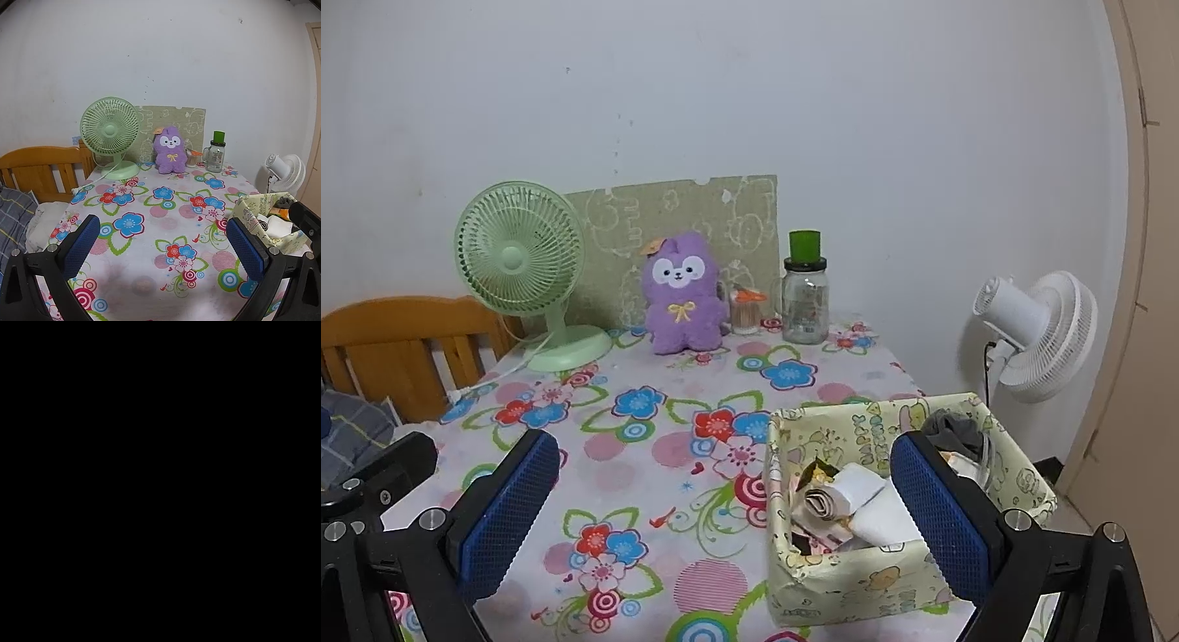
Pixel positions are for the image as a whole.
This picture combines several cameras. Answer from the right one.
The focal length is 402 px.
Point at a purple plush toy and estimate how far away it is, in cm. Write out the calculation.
Pixel: (683, 291)
Endpoints: (644, 296), (717, 289)
Span in the image = √((717 − 644)² + (296 − 289)²) = 73 px
Actual span ≈ 12.8 cm
Distance from the camera = focal length × actual span / span in the image = 402 × 12.8 / 73 = 70.5 cm
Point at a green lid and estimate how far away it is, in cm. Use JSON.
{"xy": [805, 247], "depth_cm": 62.4}
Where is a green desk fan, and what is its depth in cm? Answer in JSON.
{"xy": [522, 265], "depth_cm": 53.1}
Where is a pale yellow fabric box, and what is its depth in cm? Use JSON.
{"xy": [857, 583], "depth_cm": 17.9}
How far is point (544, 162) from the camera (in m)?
0.69
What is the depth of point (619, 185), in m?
0.72
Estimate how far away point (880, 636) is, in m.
0.20
